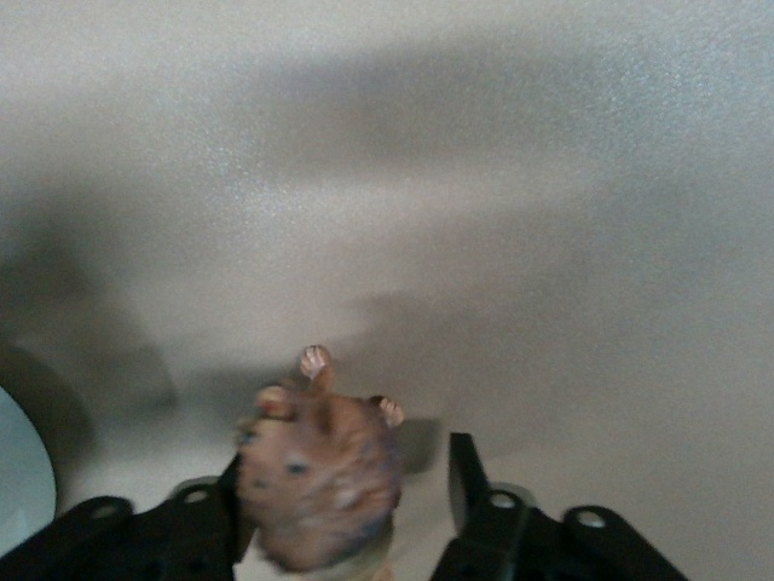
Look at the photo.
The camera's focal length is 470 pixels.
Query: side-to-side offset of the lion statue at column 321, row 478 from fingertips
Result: Left 2 mm.
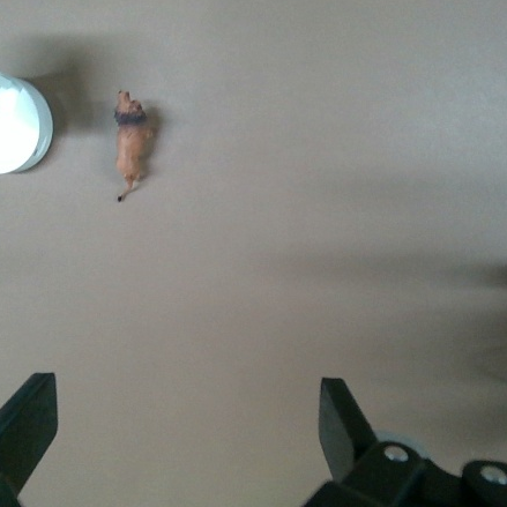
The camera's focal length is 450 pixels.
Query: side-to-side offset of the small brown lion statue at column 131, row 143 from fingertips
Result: Left 86 mm.
